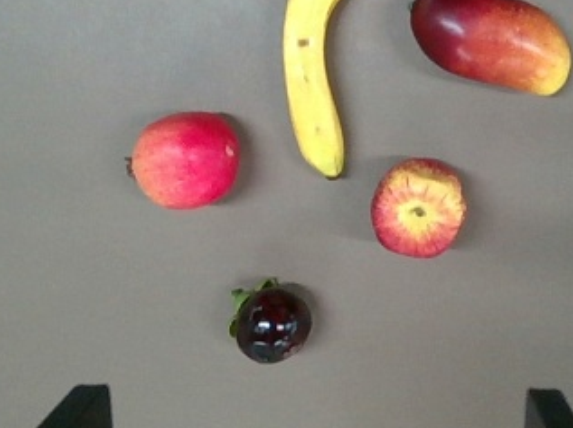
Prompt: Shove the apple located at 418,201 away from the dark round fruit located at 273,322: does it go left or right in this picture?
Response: right

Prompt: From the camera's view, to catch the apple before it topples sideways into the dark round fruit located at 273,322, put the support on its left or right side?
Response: left

